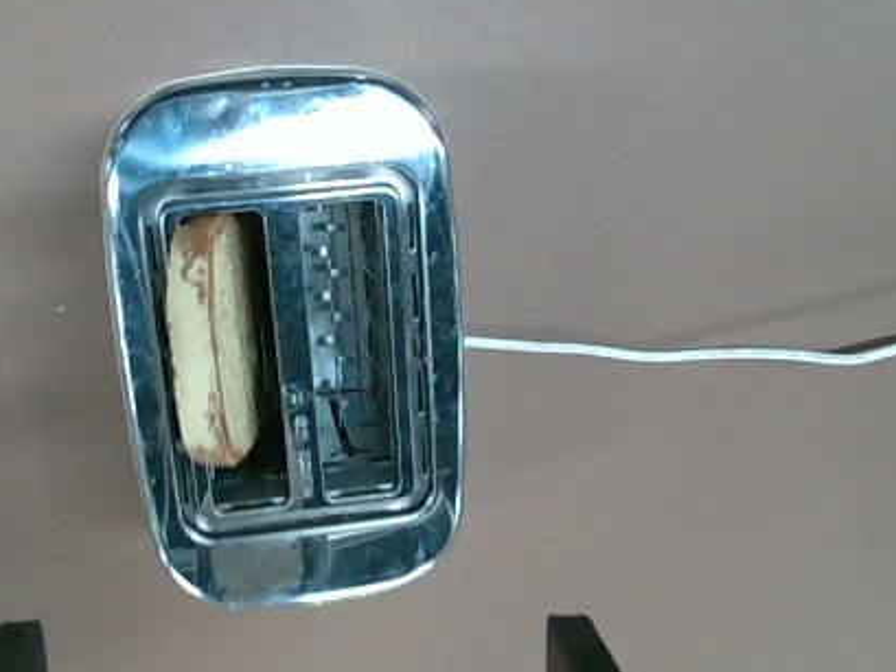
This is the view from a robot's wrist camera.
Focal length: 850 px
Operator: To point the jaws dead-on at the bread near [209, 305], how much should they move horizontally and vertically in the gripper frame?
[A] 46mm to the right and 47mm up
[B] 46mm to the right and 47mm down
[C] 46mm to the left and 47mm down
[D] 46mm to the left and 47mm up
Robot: [D] 46mm to the left and 47mm up
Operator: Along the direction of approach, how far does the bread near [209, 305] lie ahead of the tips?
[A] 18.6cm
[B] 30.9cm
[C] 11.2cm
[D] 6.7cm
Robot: [A] 18.6cm
